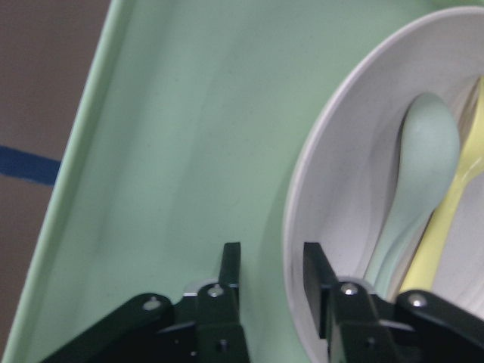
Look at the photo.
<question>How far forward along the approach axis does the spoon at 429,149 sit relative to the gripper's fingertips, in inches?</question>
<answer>roughly 0.8 in</answer>
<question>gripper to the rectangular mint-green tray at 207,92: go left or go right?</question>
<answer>left</answer>
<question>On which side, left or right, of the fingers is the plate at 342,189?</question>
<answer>right</answer>
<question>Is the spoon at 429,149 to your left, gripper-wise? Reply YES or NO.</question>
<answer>NO</answer>
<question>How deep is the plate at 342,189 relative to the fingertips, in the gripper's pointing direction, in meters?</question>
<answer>roughly 0.015 m</answer>
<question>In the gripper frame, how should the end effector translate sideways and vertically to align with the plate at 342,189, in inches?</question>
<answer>right: 1.3 in and up: 1.3 in</answer>
